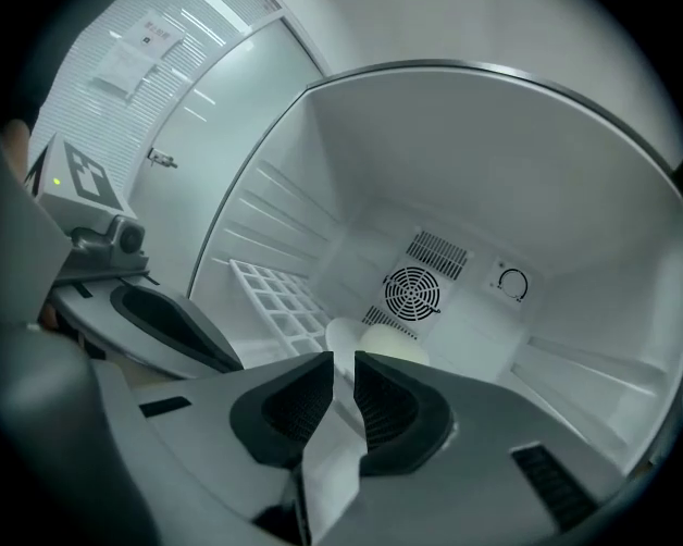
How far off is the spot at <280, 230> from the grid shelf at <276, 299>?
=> The spot at <280, 230> lies at a distance from the grid shelf at <276, 299> of about 10.6 cm.
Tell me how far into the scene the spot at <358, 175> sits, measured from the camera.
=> Looking through the camera, the spot at <358, 175> is about 26.0 cm away.
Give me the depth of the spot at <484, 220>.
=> Measured from the camera, the spot at <484, 220> is 17.1 cm away.
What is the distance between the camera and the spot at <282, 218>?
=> From the viewpoint of this photo, the spot at <282, 218> is 21.6 cm away.
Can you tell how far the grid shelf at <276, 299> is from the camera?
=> In this image, the depth of the grid shelf at <276, 299> is roughly 17.2 cm.
